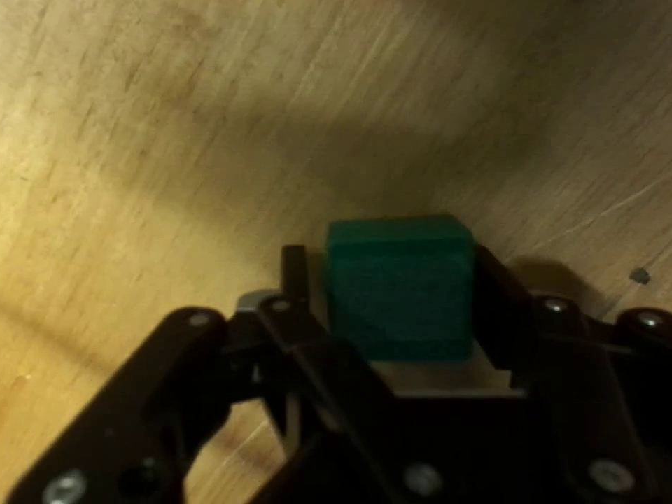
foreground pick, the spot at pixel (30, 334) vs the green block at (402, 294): the green block at (402, 294)
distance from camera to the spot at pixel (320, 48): 16.2 cm
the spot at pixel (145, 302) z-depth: 18.2 cm
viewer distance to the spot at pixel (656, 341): 11.6 cm
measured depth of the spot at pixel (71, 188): 17.3 cm
